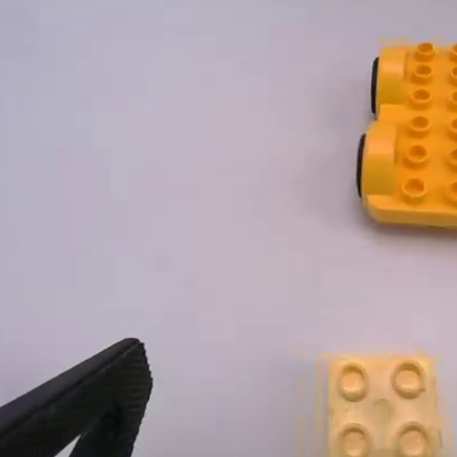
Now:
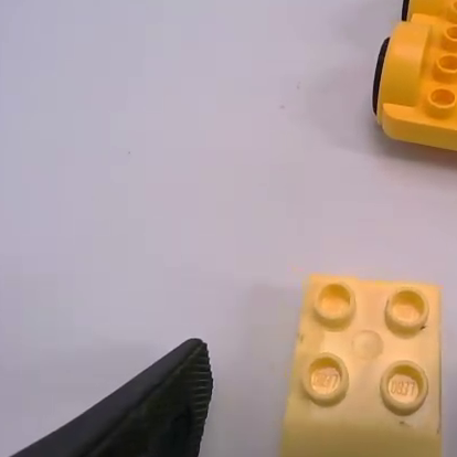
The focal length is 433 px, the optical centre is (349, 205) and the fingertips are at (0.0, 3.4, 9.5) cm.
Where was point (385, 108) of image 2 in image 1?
[369, 199]
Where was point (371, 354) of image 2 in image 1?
[385, 419]
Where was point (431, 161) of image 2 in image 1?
[411, 232]
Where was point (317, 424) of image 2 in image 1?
out of view
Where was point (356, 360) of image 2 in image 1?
[375, 425]
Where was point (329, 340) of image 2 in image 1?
[352, 411]
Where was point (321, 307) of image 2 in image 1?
[342, 385]
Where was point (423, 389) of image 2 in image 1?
[427, 443]
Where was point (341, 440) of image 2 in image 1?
out of view
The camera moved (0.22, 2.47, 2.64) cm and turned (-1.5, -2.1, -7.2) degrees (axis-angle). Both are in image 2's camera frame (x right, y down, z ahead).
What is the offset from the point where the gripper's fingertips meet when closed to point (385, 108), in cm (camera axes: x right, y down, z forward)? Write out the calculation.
Same point in image 1: (369, 199)
Lens distortion: small
With the camera's turn undone = (369, 199) rotated by (1.5, 2.1, 7.2) degrees = (386, 191)
Disparity in y = 191 - 108 = 83 px
Pixels from centre = 191 - 205 = -14 px
Depth = (focal length · move down - pixels from centre · move ahead) / disparity = (433 · 2.47 - (-14) · 2.64) / 83 = (1069.51 - (-36.96)) / 83 = 1106.47 / 83 = 13.3 cm
Right of the camera = (x - centre x) · depth / focal length = (385 - 349) · 13.3 / 433 = 1.1 cm
Down from the camera = (y - centre y) · depth / focal length = (108 - 205) · 13.3 / 433 = -3.0 cm
Offset = (right, down, depth) - fingertips = (1.1, -3.0, 13.3) - (0.0, 3.4, 9.5) = (1.1, -6.4, 3.8) cm
Between the fingers? no
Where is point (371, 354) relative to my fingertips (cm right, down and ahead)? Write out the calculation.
Same point in image 1: (385, 419)
Lens distortion: small
With the camera's turn undone = (385, 419) rotated by (1.5, 2.1, 7.2) degrees = (374, 409)
Disparity in y = 409 - 354 = 55 px
Pixels from centre = 409 - 205 = 204 px
Depth = (focal length · move down - pixels from centre · move ahead) / disparity = (433 · 2.47 - 204 · 2.64) / 55 = (1069.51 - 538.56) / 55 = 530.95 / 55 = 9.7 cm
Right of the camera = (x - centre x) · depth / focal length = (371 - 349) · 9.7 / 433 = 0.5 cm
Down from the camera = (y - centre y) · depth / focal length = (354 - 205) · 9.7 / 433 = 3.3 cm
Offset = (right, down, depth) - fingertips = (0.5, 3.3, 9.7) - (0.0, 3.4, 9.5) = (0.5, -0.1, 0.2) cm
Between the fingers? yes
